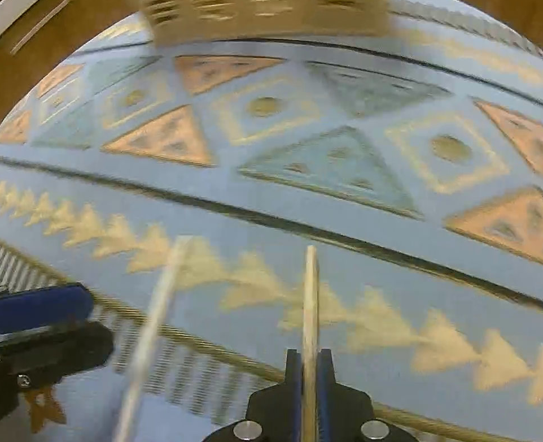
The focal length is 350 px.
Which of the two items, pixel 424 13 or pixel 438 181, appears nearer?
pixel 438 181

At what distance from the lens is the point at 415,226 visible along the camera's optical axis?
14.4 cm

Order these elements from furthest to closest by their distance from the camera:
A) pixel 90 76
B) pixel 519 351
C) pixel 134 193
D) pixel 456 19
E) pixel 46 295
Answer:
pixel 90 76, pixel 456 19, pixel 134 193, pixel 46 295, pixel 519 351

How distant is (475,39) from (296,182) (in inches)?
7.10

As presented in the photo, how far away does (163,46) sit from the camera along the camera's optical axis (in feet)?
0.832

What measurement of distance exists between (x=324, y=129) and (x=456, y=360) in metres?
0.128

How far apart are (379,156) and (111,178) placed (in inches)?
6.01

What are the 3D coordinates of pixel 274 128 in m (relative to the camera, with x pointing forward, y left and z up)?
(0.184, -0.001, 0.050)

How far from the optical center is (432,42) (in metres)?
0.200

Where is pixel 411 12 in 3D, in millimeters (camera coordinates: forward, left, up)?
(220, -101, 168)

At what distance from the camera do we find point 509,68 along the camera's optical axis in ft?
0.591

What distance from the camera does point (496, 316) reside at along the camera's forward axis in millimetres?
119

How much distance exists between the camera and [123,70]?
0.251 metres

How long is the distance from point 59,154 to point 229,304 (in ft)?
0.608

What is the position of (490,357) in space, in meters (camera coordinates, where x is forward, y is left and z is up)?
(0.112, -0.088, -0.053)

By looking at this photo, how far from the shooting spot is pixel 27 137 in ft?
0.828

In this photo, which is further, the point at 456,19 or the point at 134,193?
the point at 456,19

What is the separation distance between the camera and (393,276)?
136 mm

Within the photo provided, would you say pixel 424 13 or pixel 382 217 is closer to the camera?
pixel 382 217

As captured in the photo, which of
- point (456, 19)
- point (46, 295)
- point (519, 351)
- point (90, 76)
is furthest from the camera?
point (90, 76)

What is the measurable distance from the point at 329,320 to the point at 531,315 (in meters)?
0.091

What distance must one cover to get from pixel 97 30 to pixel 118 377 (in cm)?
70.4

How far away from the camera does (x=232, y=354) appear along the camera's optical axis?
0.445ft
